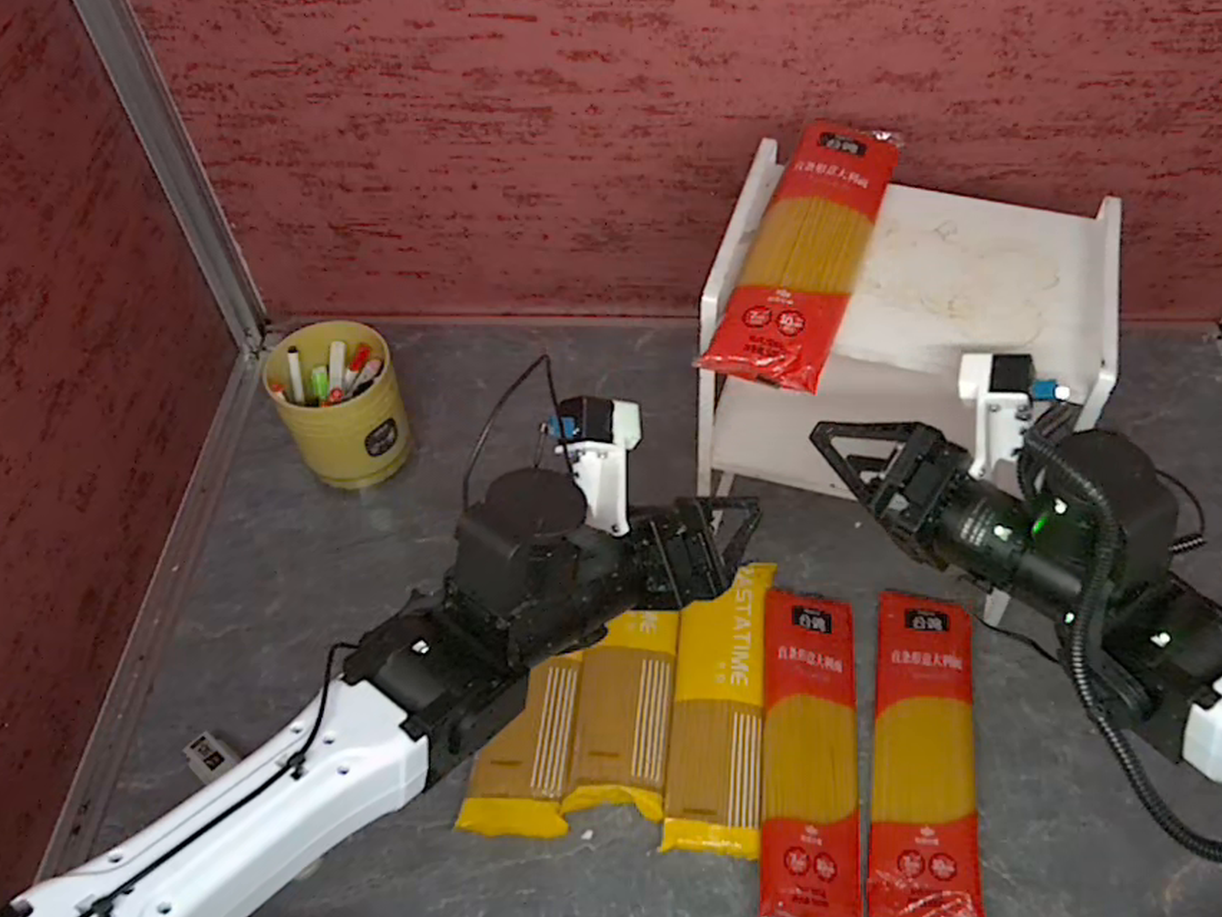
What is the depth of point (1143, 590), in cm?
58.5
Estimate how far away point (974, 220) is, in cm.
85.3
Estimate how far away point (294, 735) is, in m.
0.516
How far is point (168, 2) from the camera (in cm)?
95.6
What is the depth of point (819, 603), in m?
0.981
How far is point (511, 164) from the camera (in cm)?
108.5
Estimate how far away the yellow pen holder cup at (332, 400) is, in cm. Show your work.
Real size ≈ 16.0 cm
Edges: (326, 319), (337, 481)
Size in the image = √((337 − 326)² + (481 − 319)²) = 162 px
Focal length ≈ 1040 px
Distance from the camera = focal length × real size / size in the image = 1040 × 16.0 / 162 = 102.7 cm
